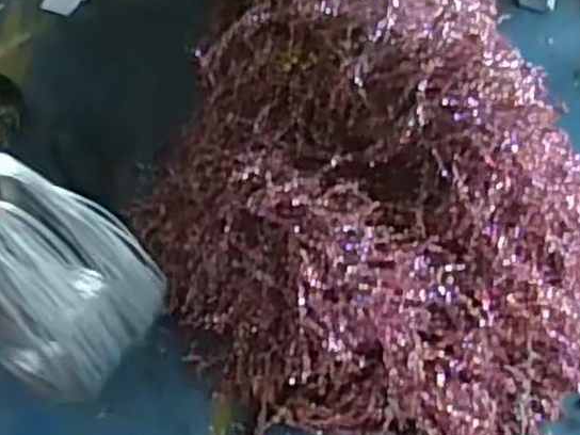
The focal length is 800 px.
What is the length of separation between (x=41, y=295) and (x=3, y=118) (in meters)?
0.639

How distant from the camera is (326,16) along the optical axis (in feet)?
2.856

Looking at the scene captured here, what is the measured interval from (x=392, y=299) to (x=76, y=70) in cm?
56.8

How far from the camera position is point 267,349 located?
77.1 centimetres

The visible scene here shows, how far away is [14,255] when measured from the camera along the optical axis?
1.383ft

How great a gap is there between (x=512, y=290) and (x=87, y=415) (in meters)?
0.426

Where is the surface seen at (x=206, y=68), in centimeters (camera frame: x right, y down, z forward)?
(-9.5, -17.0, 90.9)

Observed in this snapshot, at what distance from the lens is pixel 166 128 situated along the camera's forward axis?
100.2cm

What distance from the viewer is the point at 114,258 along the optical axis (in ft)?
1.570

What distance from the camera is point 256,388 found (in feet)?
2.570

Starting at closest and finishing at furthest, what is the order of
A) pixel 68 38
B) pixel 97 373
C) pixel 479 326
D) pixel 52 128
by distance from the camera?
pixel 97 373 < pixel 479 326 < pixel 52 128 < pixel 68 38

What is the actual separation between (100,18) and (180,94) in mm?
207

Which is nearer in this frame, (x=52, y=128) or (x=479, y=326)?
(x=479, y=326)

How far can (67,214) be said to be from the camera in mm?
436

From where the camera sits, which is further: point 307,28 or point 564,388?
point 307,28

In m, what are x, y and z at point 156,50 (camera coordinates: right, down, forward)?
(-0.182, -0.227, 1.086)

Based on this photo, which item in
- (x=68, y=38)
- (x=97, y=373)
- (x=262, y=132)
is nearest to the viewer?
(x=97, y=373)

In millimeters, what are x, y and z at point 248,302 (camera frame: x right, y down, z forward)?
(-39, 81, 773)

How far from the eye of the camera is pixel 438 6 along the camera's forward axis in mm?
872

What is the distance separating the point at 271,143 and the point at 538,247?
0.956 feet

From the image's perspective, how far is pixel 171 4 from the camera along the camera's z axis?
1144 mm

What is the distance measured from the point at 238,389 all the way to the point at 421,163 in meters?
0.284

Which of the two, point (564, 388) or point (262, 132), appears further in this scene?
point (262, 132)
